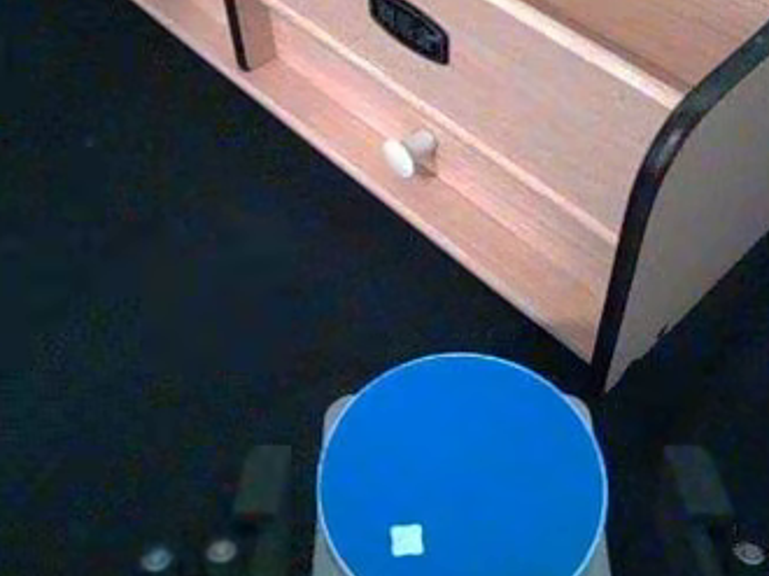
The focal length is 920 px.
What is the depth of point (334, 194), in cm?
29.3
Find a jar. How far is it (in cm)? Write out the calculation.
Location: (464, 493)
Edges: (320, 508), (607, 508)
Span in pixels = 607 − 320 = 287 px
Real span ≈ 5.1 cm
Depth = focal length × real span / span in pixels = 920 × 5.1 / 287 = 16.3 cm
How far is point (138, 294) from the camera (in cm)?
26.7
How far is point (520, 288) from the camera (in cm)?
25.7
